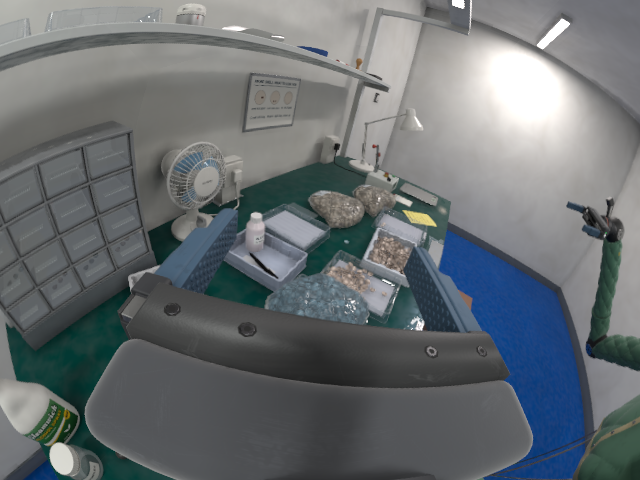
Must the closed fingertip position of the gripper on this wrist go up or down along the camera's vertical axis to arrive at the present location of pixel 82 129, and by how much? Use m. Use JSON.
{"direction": "up", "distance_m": 0.240}

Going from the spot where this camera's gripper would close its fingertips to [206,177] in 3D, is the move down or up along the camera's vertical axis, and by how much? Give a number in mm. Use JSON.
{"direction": "up", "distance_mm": 156}

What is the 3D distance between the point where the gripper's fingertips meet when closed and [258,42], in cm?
54.4

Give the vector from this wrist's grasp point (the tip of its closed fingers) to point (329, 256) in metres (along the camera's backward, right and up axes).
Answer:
(-0.582, 0.024, -0.047)

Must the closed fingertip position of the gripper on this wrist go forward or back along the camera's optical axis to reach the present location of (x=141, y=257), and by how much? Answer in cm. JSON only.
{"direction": "forward", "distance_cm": 33.4}

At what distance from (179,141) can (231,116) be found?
221 mm

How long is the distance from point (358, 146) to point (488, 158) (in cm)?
155.2

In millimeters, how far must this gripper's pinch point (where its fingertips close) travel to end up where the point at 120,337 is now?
511

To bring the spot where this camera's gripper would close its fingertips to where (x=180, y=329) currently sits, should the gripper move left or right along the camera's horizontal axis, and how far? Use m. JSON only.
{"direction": "left", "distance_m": 0.037}

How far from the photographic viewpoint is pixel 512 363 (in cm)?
132.0

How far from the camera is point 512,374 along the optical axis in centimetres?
124.0

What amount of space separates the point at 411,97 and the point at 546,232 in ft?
7.419

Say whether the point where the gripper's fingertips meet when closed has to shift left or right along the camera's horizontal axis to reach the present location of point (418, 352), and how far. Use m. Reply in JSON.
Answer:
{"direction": "right", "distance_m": 0.023}

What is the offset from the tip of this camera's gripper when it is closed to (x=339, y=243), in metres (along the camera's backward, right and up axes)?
(-0.645, 0.059, -0.010)

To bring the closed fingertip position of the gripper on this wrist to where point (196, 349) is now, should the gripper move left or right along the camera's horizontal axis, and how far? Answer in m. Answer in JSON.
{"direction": "left", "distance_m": 0.031}

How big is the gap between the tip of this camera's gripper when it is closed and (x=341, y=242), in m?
0.655

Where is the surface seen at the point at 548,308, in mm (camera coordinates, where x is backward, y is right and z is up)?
(-1926, 2611, -783)

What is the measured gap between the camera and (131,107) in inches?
17.69

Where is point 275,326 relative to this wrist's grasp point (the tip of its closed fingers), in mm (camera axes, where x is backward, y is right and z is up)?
(93, -15, -20)

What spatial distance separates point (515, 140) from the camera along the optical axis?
1.949 metres
